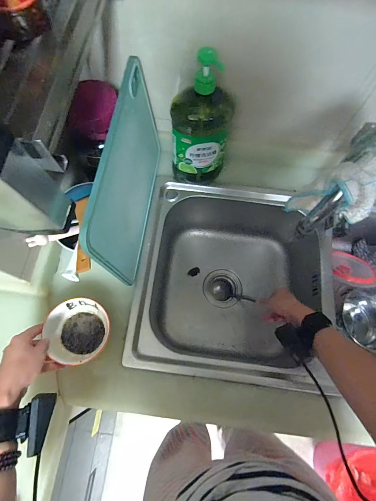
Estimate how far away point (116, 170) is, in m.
0.504
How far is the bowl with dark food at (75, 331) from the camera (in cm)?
49.9
